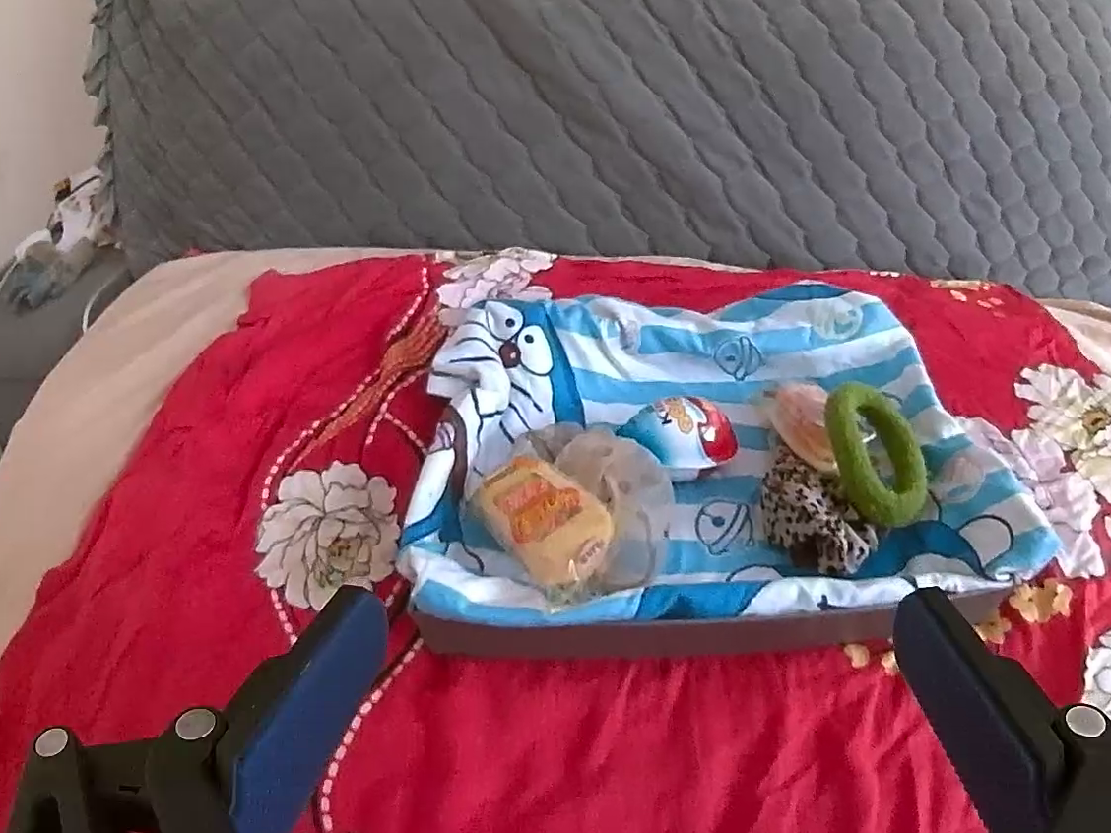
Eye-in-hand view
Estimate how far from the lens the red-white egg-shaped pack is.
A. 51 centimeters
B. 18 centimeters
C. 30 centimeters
C

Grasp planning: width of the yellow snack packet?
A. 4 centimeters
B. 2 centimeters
A

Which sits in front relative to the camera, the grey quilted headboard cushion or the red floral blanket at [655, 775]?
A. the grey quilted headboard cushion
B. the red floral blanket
B

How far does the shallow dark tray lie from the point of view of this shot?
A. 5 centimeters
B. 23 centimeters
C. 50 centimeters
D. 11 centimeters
B

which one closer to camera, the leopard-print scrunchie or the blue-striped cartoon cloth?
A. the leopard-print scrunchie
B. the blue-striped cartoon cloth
A

